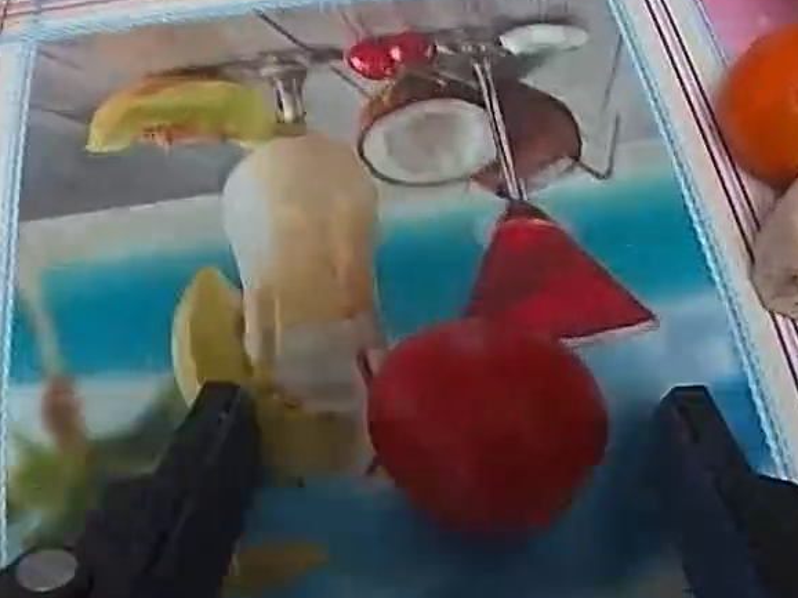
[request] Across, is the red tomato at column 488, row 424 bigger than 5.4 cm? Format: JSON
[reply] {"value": false}
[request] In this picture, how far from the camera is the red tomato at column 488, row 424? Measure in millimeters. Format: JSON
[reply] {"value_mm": 105}
